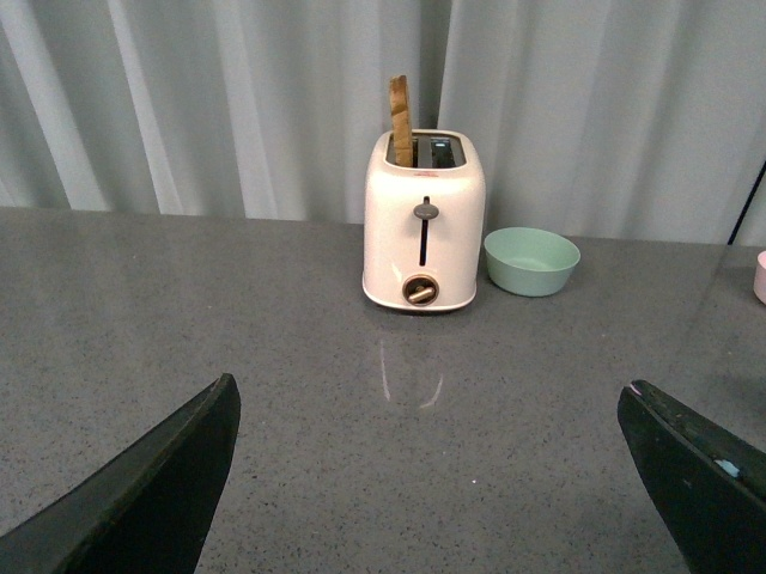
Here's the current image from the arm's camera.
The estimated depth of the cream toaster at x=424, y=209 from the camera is 461 millimeters.
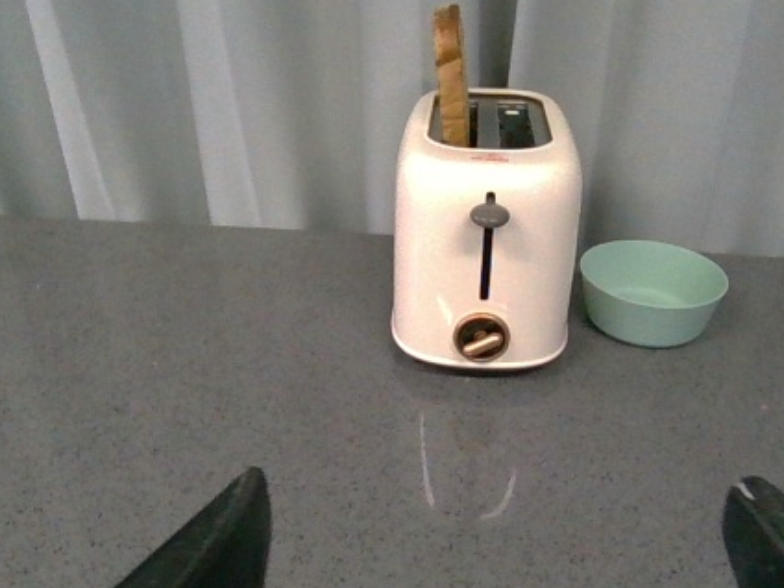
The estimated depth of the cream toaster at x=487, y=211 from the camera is 456 millimeters.
